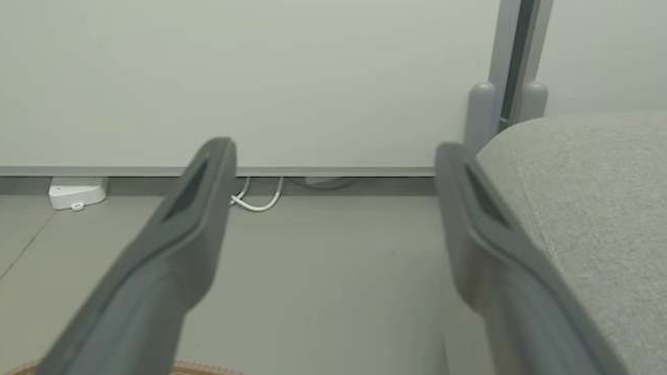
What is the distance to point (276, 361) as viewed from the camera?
26.58 inches

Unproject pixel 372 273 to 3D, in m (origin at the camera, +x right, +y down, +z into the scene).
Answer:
(0.058, 0.128, 0.786)

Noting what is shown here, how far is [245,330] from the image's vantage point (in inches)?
27.97

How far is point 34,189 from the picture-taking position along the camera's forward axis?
37.70 inches

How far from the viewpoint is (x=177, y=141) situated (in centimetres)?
84.0

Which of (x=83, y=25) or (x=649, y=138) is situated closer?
(x=649, y=138)

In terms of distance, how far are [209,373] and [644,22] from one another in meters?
0.719

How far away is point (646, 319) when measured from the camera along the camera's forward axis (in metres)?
0.286

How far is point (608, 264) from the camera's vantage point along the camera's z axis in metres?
0.320

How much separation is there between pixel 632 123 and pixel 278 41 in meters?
0.475

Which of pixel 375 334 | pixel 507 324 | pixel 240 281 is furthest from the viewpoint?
pixel 240 281

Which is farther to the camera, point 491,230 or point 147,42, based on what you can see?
point 147,42

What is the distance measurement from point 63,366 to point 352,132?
76.8 cm

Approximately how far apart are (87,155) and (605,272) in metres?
0.814

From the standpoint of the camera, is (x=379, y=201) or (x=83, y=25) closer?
(x=83, y=25)

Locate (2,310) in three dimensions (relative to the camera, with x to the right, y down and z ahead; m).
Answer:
(-0.475, 0.175, 0.738)

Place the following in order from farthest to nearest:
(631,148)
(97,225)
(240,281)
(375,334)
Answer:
(97,225) > (240,281) > (375,334) > (631,148)

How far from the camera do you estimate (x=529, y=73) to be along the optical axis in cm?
74.6

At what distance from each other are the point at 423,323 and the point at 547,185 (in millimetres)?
370

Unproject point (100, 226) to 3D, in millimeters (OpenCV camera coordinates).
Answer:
(-400, 66, 876)

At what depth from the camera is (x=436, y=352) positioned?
0.675 meters

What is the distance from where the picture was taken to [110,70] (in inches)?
29.94

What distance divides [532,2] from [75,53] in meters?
0.677
